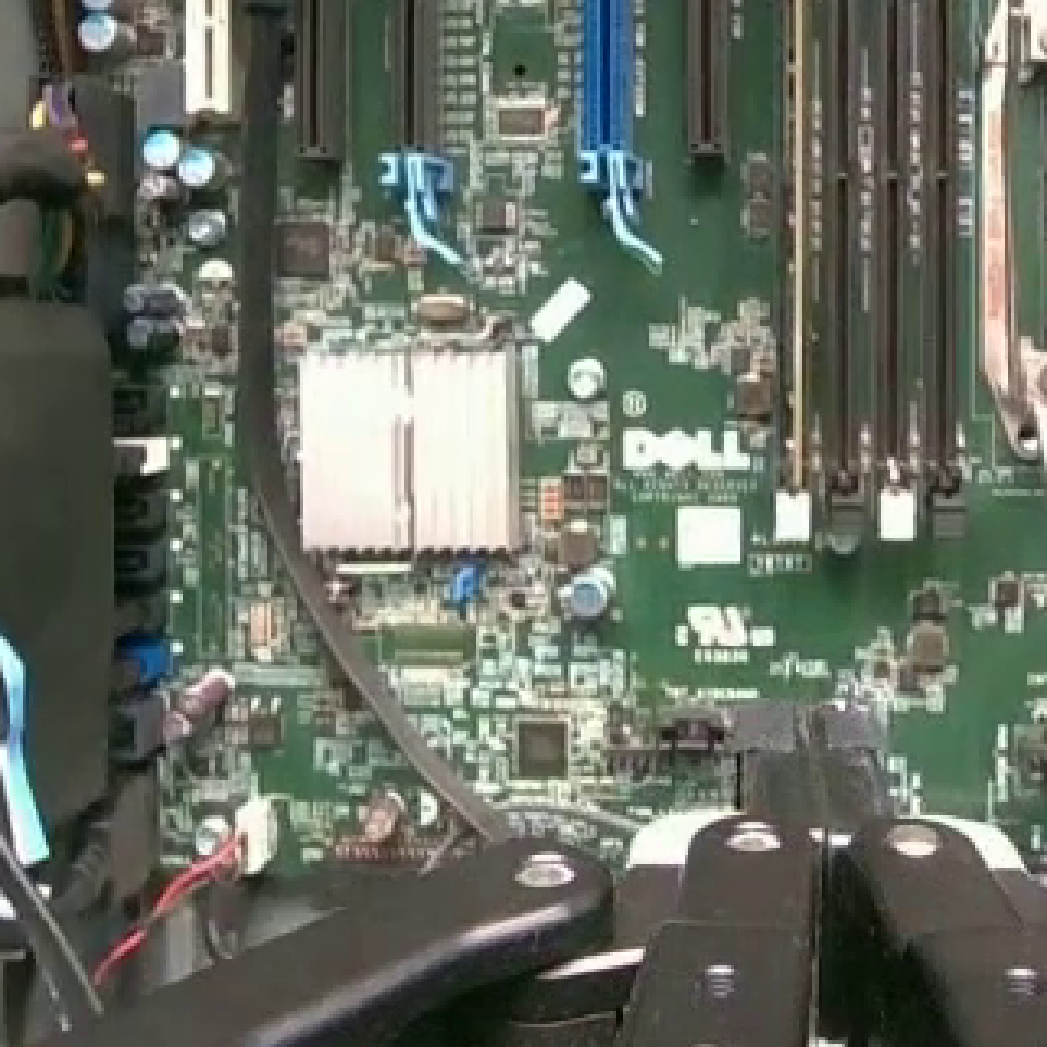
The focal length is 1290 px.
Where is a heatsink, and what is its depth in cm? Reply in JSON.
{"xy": [406, 428], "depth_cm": 26.9}
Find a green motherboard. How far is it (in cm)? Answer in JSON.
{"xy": [784, 242], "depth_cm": 27.0}
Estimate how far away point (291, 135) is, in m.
0.277
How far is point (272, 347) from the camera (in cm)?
27.6
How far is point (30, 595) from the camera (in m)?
0.226
